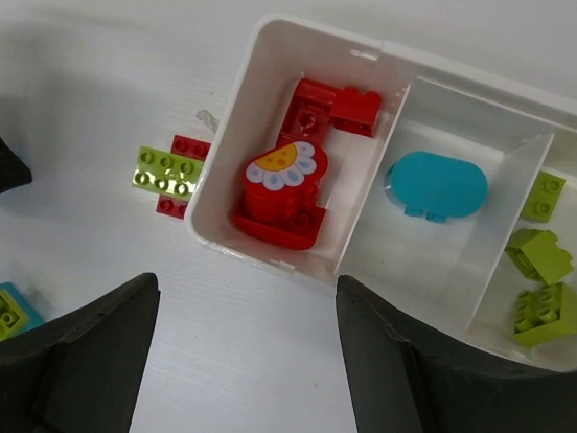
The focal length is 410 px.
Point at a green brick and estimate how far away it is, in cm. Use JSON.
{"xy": [2, 318], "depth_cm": 33.3}
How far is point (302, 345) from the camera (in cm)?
33.1
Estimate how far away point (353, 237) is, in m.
0.317
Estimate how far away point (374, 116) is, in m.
0.277
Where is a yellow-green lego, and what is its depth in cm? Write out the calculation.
Pixel: (166, 174)
Edges: (161, 194), (172, 154)
Size in the image = sqrt((172 - 161)^2 + (194 - 154)^2) = 41 px
Actual size: about 3.1 cm
Distance = focal length * actual size / size in the image = 410 * 3.1 / 41 = 31.0 cm
